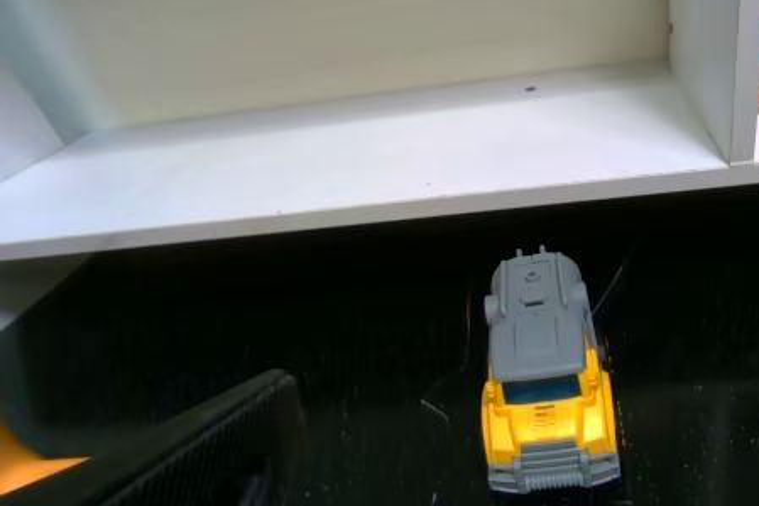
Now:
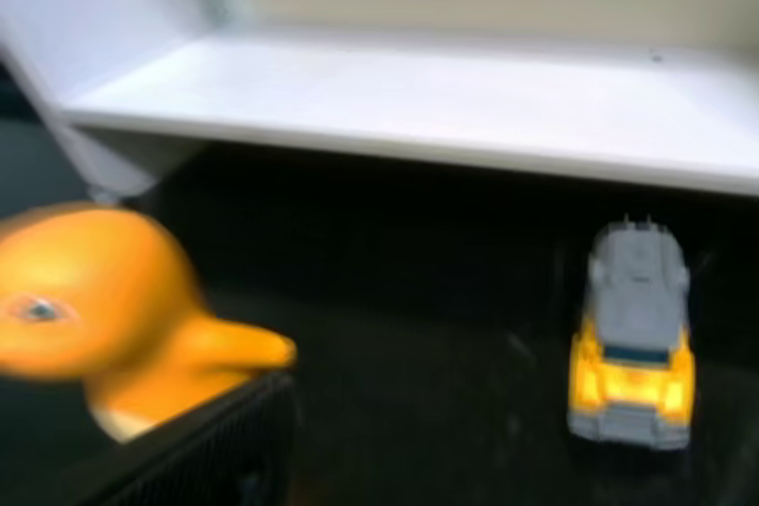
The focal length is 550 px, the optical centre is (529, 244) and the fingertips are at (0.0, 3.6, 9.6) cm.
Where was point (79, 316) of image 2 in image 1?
out of view
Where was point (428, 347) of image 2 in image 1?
[330, 436]
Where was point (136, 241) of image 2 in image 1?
out of view
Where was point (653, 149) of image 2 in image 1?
[530, 171]
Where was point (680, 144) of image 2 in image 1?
[557, 161]
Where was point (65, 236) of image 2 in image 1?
out of view
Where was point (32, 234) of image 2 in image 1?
out of view
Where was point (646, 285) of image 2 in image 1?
[540, 308]
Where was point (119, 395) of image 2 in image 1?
out of view
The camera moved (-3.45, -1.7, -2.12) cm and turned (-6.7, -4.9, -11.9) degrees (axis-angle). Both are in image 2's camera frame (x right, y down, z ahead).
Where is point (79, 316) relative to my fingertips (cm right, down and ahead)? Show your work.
Match in image 1: out of view, so can't triangulate
Estimated depth ≈ 19.2 cm
Right of the camera ≈ -15.9 cm
Down from the camera ≈ 2.5 cm
Offset = (right, down, depth) - fingertips = (-15.9, 2.5, 19.2) - (0.0, 3.6, 9.6) = (-15.9, -1.1, 9.6) cm
Between the fingers? no
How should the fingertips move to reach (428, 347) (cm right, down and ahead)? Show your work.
Match in image 1: (330, 436)
Lens distortion: small
Without the rotation = (330, 436) rotated by (6.7, 4.9, 11.9) degrees = (360, 325)
Shift in x = 360 - 428 = -68 px
Pixels from centre = 360 - 529 = -169 px
Depth = (focal length * move right - pixels from centre * move ahead) / shift = (550 * (-3.45) - (-169) * (-2.12)) / (-68) = (-1897.5 - 358.28) / (-68) = -2255.78 / (-68) = 33.2 cm
Right of the camera = (x - centre x) * depth / focal length = (428 - 529) * 33.2 / 550 = -6.1 cm
Down from the camera = (y - centre y) * depth / focal length = (347 - 244) * 33.2 / 550 = 6.2 cm
Offset = (right, down, depth) - fingertips = (-6.1, 6.2, 33.2) - (0.0, 3.6, 9.6) = (-6.1, 2.6, 23.6) cm
Between the fingers? no
